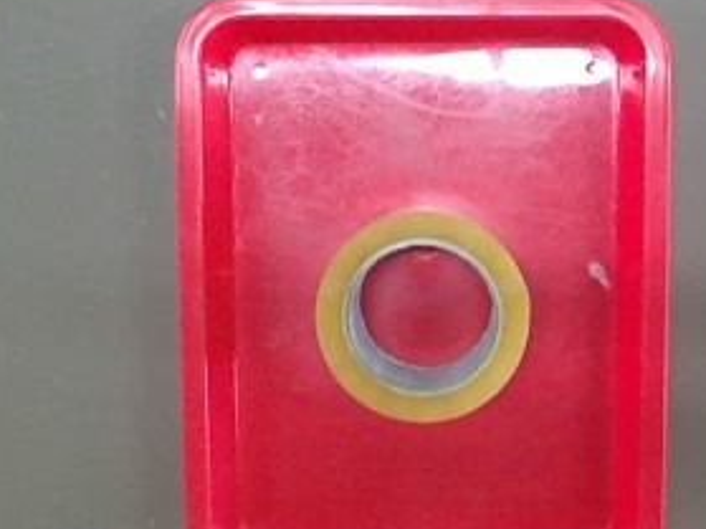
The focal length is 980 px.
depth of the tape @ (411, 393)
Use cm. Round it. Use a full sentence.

The photo places the tape @ (411, 393) at a depth of 51 cm.

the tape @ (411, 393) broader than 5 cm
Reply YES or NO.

YES

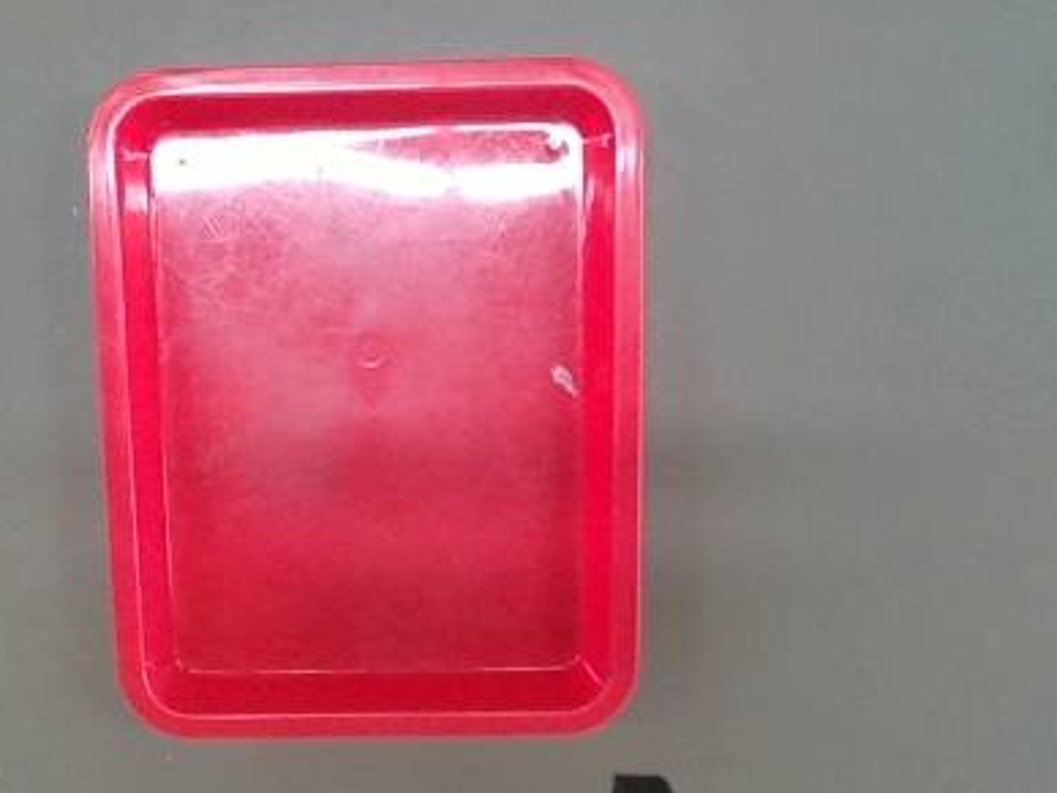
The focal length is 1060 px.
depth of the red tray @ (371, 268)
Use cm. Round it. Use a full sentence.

The photo places the red tray @ (371, 268) at a depth of 54 cm.

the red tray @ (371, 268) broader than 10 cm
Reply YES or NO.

YES

